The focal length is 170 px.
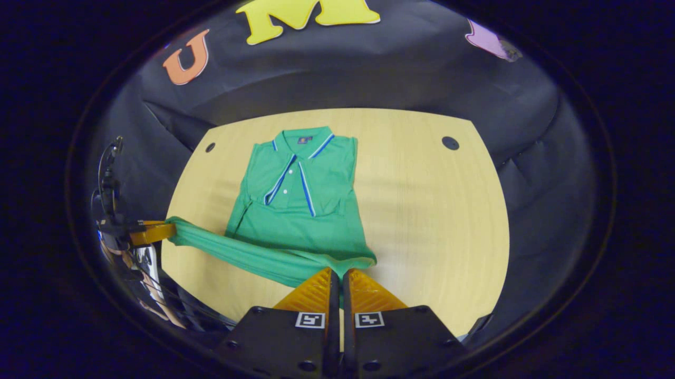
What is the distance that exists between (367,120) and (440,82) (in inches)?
10.65

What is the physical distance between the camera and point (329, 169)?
38.6cm

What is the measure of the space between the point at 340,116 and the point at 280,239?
43.0cm

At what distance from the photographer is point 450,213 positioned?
298mm

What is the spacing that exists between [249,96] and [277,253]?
0.574m

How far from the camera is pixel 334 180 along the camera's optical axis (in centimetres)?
36.6

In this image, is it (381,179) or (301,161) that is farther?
(301,161)

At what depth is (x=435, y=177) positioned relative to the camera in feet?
1.123

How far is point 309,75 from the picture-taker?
0.361 metres

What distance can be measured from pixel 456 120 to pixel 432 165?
273 mm

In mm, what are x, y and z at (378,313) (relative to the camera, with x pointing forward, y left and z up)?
(65, -21, -71)

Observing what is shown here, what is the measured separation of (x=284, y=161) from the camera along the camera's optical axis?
1.364 ft

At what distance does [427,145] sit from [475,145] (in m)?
0.184

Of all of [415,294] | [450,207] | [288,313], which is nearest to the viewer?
[288,313]

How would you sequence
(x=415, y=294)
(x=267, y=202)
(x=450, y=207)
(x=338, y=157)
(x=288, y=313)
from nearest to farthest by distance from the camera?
(x=288, y=313)
(x=415, y=294)
(x=450, y=207)
(x=267, y=202)
(x=338, y=157)

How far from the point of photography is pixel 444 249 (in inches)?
10.52

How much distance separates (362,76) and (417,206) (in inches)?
16.06

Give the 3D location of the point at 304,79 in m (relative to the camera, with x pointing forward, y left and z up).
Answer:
(0.378, 0.098, 0.375)

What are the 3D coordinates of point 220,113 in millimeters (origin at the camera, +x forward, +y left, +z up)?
(497, 484, 374)

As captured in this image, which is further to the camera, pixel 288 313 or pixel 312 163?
pixel 312 163

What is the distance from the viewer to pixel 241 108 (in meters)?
0.483

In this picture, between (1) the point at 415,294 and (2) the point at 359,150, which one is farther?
(2) the point at 359,150

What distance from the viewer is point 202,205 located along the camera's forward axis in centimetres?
39.1
